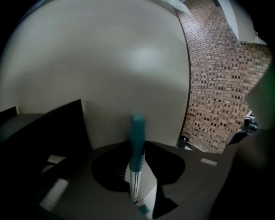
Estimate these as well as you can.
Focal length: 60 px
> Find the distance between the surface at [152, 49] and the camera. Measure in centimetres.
8.8 centimetres
